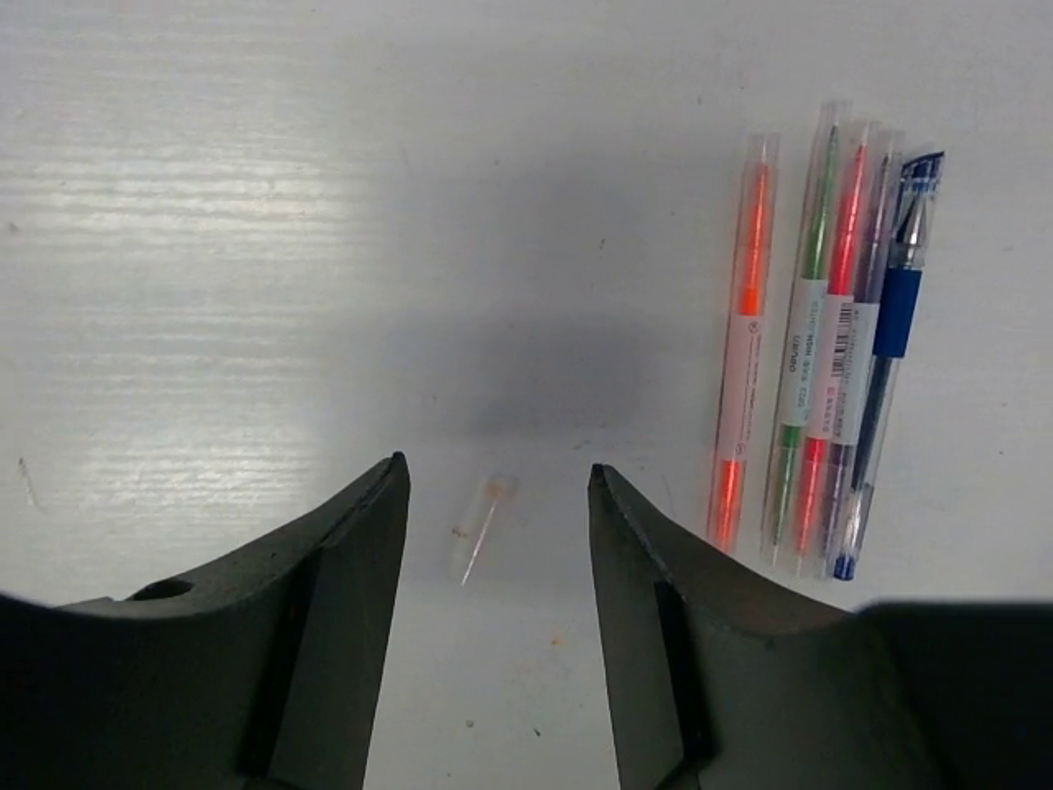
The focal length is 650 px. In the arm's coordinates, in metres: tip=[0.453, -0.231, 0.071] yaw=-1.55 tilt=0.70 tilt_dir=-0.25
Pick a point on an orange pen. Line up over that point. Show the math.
Orange pen: at (762, 152)
Spot straight below the gripper: (467, 418)
Error right in the image ≈ 0.091 m
Error up in the image ≈ 0.082 m
Image right, in the arm's axes = (cos(yaw), sin(yaw)) = (cos(-1.55), sin(-1.55)) = (0.021, -1.000)
Image up, in the arm's axes = (-sin(yaw), cos(yaw)) = (1.000, 0.021)
Move = error right × image right + error up × image up = 0.091 × (0.021, -1.000) + 0.082 × (1.000, 0.021) = (0.084, -0.089) m
Target = tip + move = (0.453, -0.231) + (0.084, -0.089) = (0.537, -0.320) m
Distance to move = √(0.084² + (-0.089)²) = 0.122 m
Lined up to begin with (within 0.02 m)? 0.122 ≥ 0.02, so no
